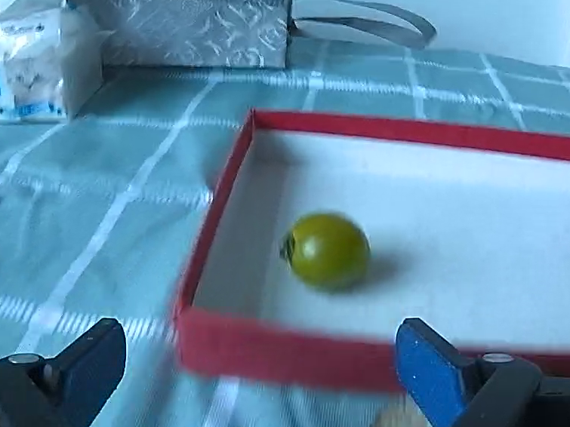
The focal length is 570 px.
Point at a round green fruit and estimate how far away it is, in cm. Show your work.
Position in the image: (327, 251)
Endpoints: (281, 251), (370, 251)
Size in pixels = 370 - 281 = 89 px
Real size ≈ 3.9 cm
Distance = focal length * real size / size in pixels = 570 * 3.9 / 89 = 25.0 cm
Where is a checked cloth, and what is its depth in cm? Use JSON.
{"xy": [87, 189], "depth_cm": 32.5}
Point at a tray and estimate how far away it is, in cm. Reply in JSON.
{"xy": [291, 359], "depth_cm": 19.1}
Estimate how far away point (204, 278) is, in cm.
22.9
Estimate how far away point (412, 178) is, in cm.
33.8
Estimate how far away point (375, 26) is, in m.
0.59
